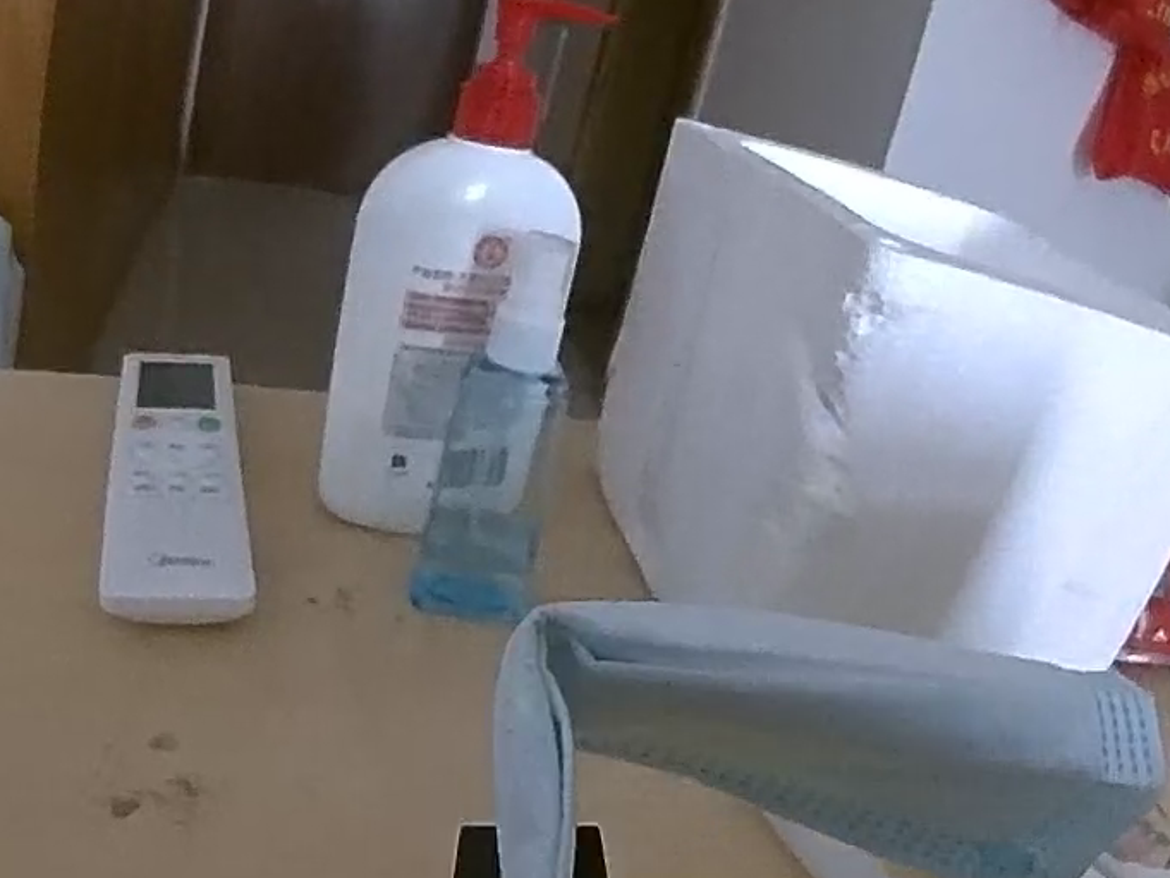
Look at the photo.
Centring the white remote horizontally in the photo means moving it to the right.
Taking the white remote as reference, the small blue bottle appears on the right side in the photo.
